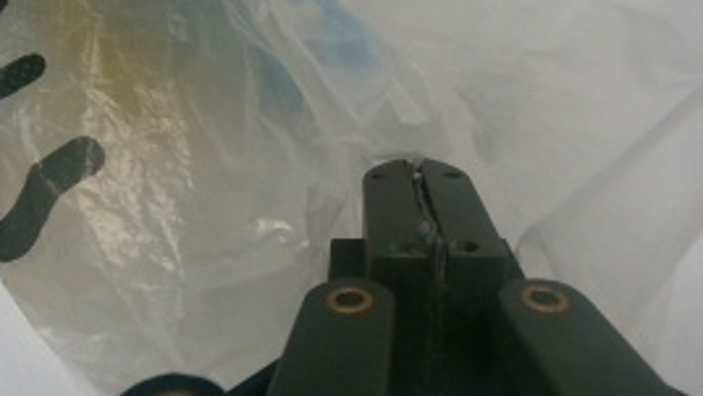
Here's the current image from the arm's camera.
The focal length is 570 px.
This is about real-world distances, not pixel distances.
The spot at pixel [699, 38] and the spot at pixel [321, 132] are 10.6 centimetres apart.
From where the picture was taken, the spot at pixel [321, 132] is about 16.0 centimetres away.
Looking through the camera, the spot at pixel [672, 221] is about 11.9 centimetres away.
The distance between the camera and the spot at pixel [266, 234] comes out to 14.4 centimetres.
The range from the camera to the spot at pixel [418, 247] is 8.1 centimetres.
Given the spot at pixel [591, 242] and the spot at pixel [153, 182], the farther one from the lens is the spot at pixel [153, 182].
